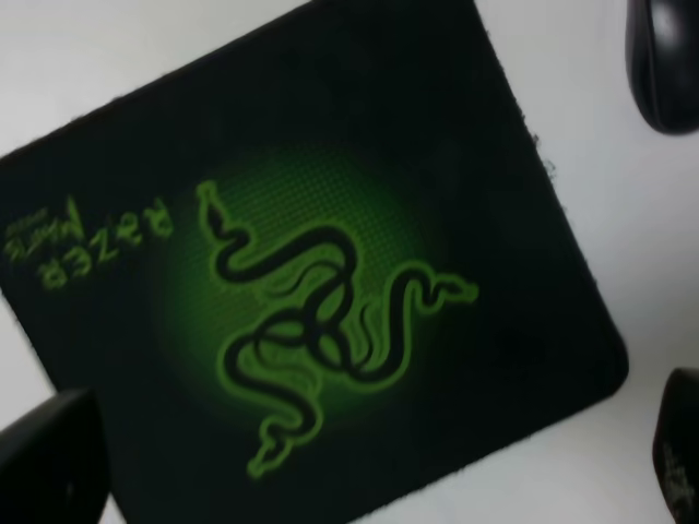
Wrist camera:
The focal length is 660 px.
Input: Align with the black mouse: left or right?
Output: right
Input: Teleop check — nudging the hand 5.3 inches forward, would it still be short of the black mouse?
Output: yep
